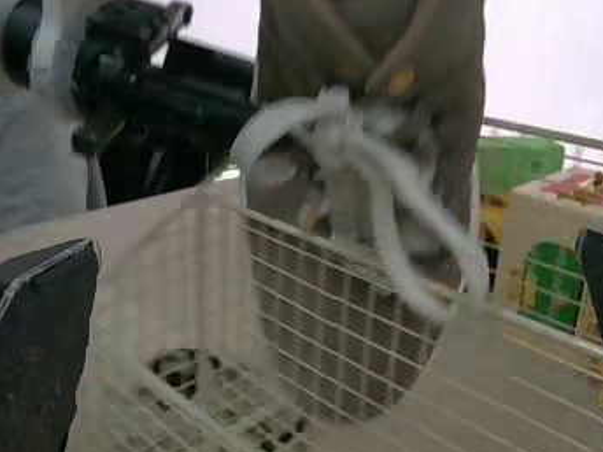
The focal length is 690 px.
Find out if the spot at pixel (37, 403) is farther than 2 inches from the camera Yes
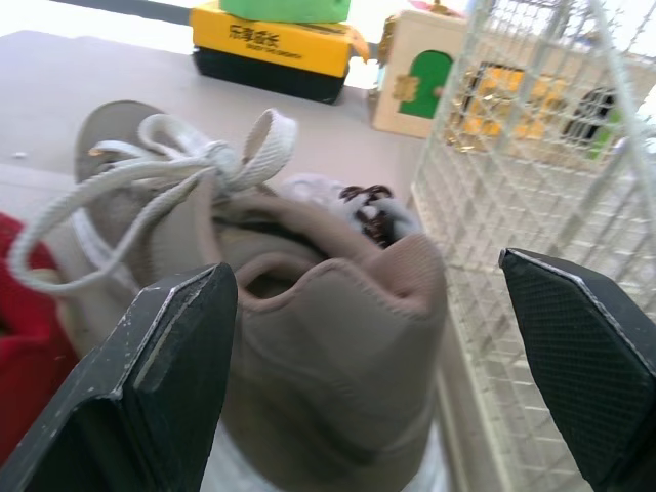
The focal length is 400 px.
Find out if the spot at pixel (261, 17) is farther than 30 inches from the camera No
